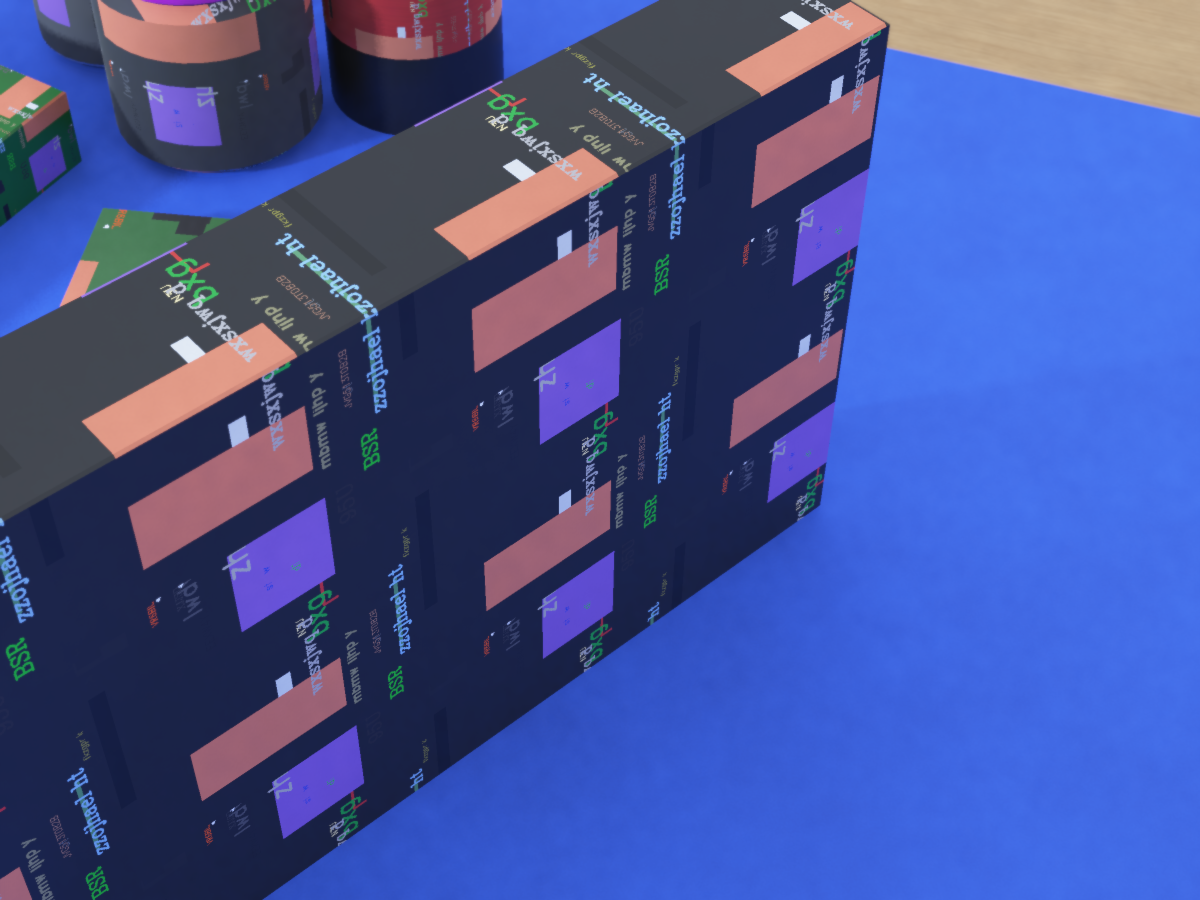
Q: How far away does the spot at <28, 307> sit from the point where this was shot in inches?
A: About 30 inches
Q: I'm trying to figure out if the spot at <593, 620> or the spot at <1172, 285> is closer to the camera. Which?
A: The spot at <593, 620>
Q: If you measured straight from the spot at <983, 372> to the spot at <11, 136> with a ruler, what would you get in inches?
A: About 15 inches
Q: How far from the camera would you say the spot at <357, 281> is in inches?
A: About 19 inches
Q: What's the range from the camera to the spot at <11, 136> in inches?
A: About 31 inches
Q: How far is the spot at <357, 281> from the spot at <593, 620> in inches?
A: About 8 inches
